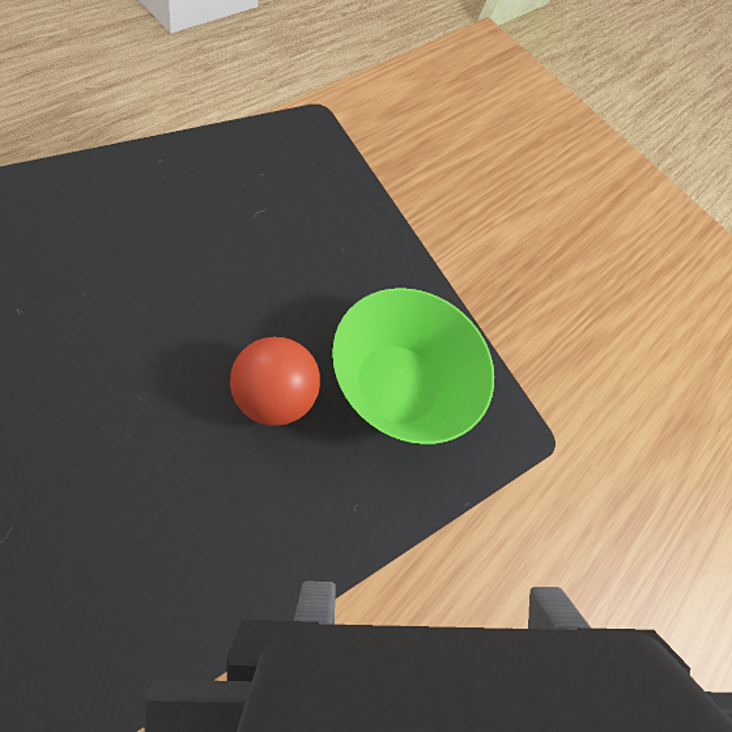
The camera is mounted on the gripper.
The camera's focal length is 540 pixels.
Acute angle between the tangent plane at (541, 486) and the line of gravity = 90 degrees
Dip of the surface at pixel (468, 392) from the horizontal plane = 57 degrees
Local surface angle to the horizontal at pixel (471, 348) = 57 degrees
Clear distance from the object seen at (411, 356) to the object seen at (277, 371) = 10 millimeters
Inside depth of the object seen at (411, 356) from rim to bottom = 39 millimeters
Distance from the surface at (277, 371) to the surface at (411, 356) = 124 millimeters
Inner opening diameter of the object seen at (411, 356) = 111 millimeters
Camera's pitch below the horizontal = 61 degrees
